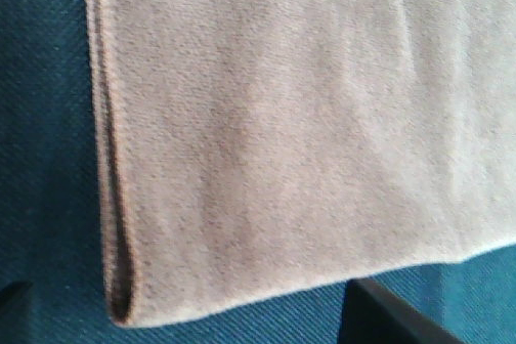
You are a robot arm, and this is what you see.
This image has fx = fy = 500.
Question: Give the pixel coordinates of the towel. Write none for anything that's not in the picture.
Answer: column 295, row 135

